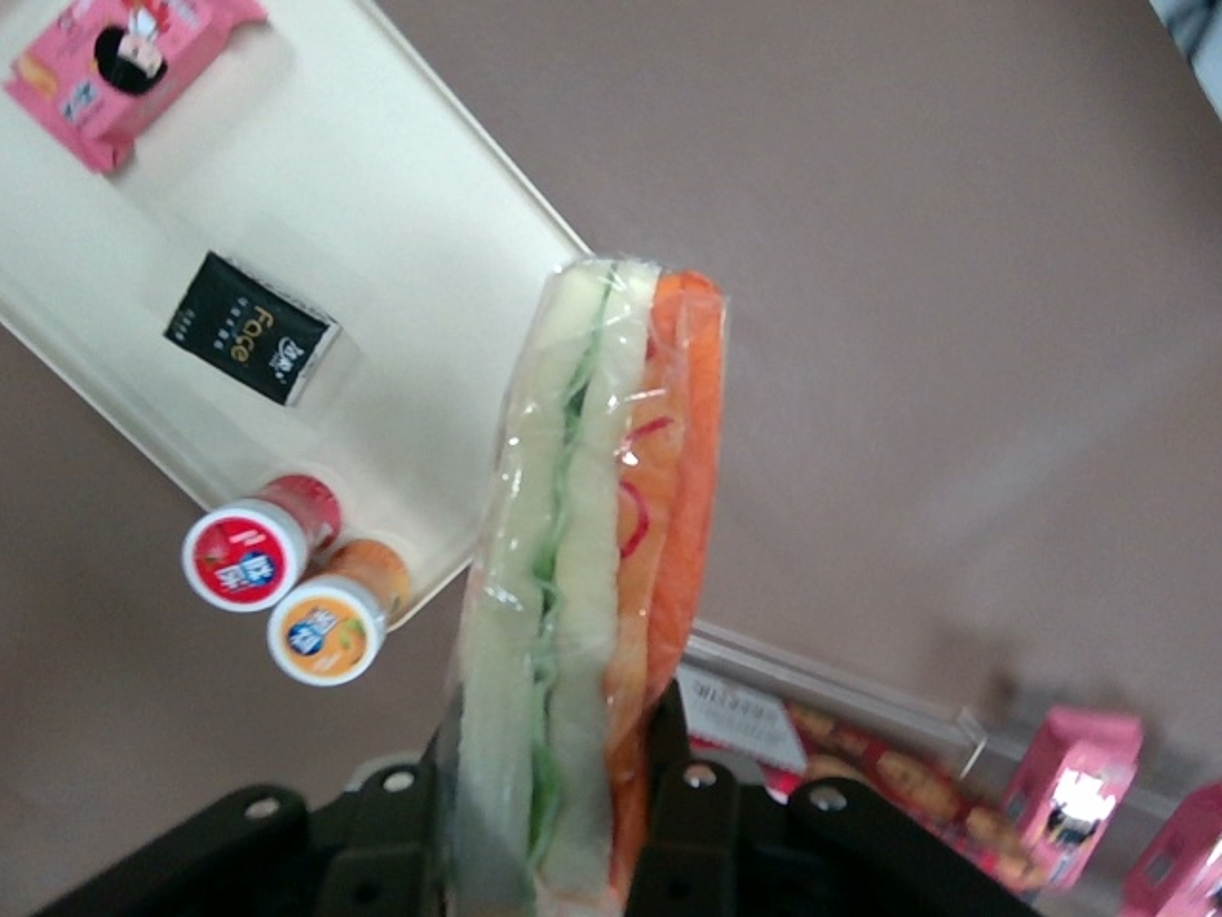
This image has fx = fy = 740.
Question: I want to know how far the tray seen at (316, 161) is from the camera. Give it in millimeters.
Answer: 403

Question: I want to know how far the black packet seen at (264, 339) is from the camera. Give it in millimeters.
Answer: 392

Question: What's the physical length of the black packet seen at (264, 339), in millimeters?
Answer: 74

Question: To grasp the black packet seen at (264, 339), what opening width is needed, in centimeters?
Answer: 5.0

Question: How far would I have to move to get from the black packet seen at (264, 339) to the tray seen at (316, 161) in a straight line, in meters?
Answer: 0.103

